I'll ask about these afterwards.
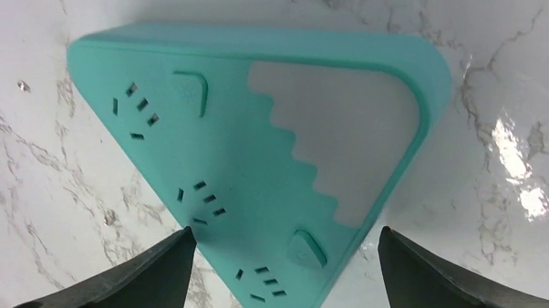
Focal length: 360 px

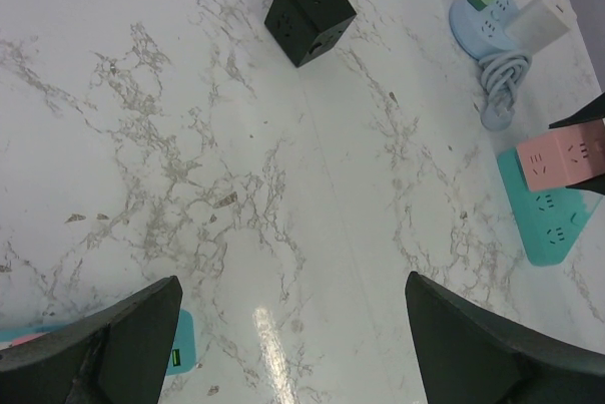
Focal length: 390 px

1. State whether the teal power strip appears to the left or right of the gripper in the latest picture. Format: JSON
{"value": "right"}
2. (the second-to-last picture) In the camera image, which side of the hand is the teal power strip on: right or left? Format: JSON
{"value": "left"}
